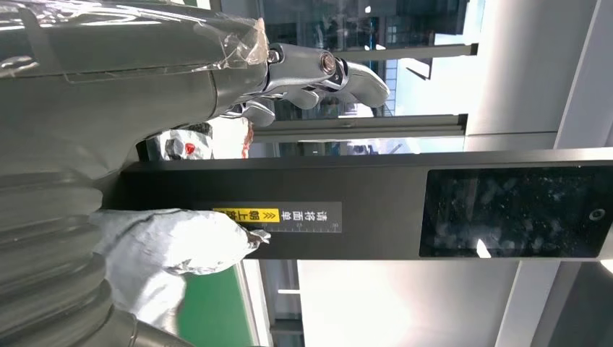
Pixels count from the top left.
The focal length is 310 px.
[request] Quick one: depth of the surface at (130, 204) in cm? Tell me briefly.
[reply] In camera coordinates, the surface at (130, 204) has a depth of 41.5 cm.
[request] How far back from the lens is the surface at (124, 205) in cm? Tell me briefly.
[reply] From the lens, the surface at (124, 205) is about 40.5 cm away.
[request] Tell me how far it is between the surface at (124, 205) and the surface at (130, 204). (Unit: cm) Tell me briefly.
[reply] The straight-line distance between the surface at (124, 205) and the surface at (130, 204) is 1.1 cm.
